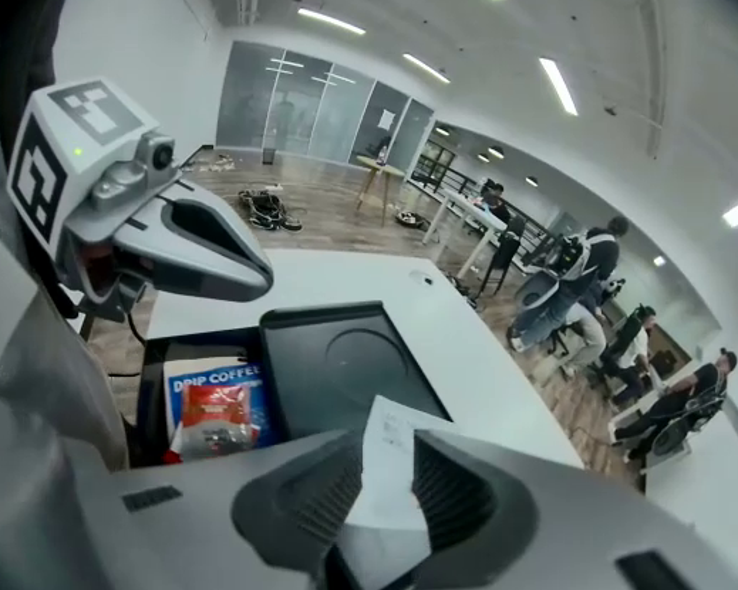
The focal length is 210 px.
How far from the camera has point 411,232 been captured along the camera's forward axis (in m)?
2.921

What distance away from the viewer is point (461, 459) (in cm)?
6.2

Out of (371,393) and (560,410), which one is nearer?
(371,393)

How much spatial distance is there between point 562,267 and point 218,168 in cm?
456.2

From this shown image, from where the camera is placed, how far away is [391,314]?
0.371m

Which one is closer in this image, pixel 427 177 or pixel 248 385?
pixel 248 385

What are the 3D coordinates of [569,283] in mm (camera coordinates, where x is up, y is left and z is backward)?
(127, -1413, -1165)

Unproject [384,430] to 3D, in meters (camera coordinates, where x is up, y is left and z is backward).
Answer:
(-0.105, -0.011, -0.146)

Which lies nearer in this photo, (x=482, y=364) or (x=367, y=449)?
(x=367, y=449)

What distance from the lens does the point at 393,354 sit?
21.2 cm

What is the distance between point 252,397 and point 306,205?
2795 millimetres

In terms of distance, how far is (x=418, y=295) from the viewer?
44.4cm

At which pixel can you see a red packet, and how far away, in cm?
(226, 411), 15.8 cm

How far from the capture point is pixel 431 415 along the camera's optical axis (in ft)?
0.535

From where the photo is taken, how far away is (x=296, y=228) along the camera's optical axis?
2.074 meters

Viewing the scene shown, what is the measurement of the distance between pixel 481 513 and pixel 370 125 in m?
5.631

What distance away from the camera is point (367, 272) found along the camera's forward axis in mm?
448

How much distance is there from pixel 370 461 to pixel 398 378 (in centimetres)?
8.2
